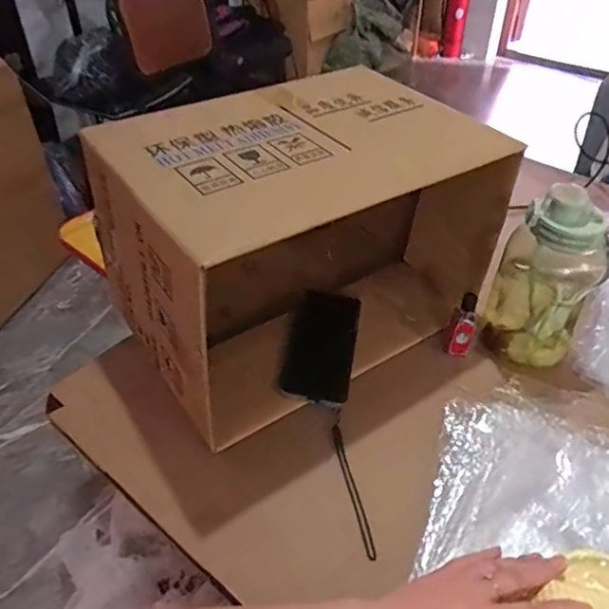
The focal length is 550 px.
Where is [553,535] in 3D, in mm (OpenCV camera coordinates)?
(231, 215, 514)

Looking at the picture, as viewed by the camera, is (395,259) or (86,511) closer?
(395,259)

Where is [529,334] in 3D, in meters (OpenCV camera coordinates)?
(0.264, 0.035, 0.647)

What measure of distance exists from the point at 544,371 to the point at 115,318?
1.41m

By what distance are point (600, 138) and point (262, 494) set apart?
1.26m

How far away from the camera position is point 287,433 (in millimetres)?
596

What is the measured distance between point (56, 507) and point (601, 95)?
1618 mm

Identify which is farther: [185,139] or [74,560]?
[74,560]

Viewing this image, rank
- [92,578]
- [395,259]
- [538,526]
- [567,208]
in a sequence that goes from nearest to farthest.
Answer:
1. [538,526]
2. [567,208]
3. [395,259]
4. [92,578]

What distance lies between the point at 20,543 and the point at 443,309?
1.08 meters

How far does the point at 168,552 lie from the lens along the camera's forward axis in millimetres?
1118

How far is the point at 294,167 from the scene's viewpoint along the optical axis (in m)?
0.53

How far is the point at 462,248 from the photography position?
0.70m

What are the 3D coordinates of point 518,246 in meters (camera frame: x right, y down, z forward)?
(0.247, -0.067, 0.638)

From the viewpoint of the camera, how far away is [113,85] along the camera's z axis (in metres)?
1.85

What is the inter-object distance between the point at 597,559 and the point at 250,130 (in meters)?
0.52

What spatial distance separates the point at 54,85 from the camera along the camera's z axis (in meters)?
2.03

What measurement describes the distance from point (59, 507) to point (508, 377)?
104.5 cm

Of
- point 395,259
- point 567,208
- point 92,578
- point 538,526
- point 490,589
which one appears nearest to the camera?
point 490,589

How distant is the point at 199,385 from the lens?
0.55 metres

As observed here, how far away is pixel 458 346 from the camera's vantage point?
673 mm

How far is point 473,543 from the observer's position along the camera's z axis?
512 mm

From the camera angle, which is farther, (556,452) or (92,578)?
(92,578)
